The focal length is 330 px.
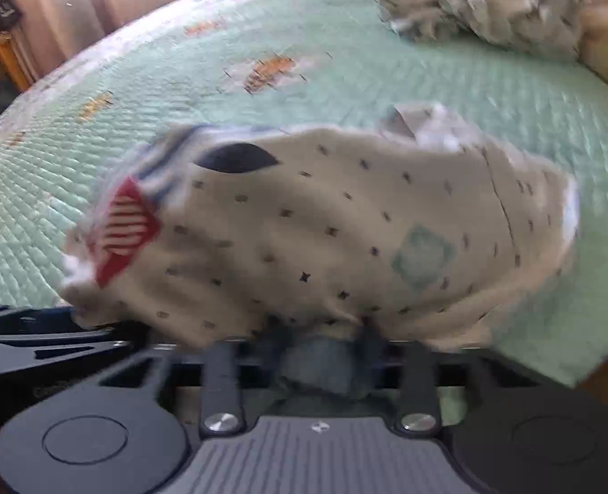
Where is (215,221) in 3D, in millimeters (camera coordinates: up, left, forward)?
(11, 39, 144)

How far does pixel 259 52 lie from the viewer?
409mm

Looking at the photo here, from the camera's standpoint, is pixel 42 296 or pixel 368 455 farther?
pixel 42 296

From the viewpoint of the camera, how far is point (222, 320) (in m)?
0.133

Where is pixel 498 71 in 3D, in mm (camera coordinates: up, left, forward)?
(183, -200, 271)

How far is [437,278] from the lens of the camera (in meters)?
0.131

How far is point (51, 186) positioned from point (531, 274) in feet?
1.675

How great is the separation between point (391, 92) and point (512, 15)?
195 mm

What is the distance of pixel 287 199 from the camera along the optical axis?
0.141 meters

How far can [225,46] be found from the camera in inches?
18.54

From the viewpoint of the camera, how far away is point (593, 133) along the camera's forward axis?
197 mm

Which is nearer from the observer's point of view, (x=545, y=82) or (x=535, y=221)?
(x=535, y=221)

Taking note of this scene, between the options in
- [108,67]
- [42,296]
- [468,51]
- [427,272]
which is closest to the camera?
[427,272]

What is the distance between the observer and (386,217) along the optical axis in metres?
0.135

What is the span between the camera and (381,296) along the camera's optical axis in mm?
134

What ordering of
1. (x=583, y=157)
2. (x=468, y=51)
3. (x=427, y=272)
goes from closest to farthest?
(x=427, y=272) < (x=583, y=157) < (x=468, y=51)

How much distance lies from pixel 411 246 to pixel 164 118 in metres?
0.343

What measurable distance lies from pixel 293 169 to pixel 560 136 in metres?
0.227

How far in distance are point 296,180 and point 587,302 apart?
0.169 meters

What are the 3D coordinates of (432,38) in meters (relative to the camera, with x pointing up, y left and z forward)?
(0.257, -0.156, 0.334)

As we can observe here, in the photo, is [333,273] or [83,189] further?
[83,189]

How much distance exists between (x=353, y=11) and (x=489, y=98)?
0.342 meters

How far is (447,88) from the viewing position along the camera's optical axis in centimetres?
26.6
